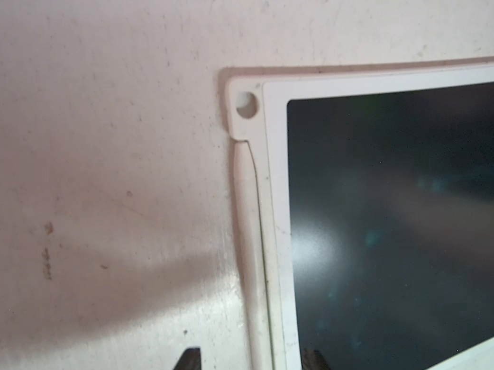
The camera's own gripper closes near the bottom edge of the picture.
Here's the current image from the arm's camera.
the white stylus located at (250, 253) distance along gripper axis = 0.038 metres
